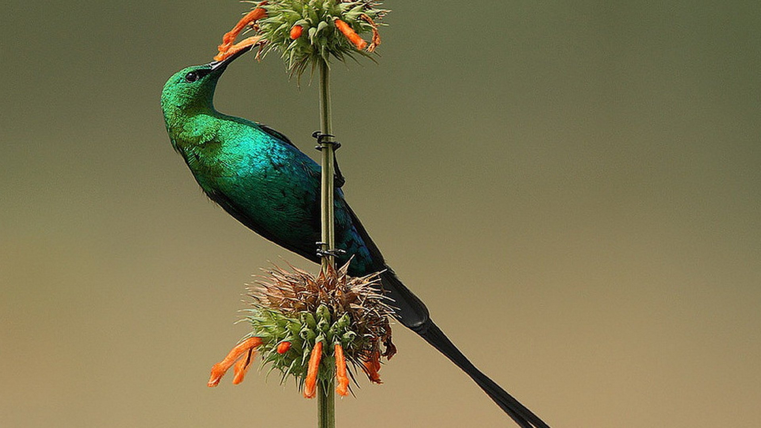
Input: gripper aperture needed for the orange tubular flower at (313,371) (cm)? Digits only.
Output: 0.4
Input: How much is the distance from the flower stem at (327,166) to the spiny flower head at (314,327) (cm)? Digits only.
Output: 7.0
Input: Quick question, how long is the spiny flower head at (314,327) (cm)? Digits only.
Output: 7.9
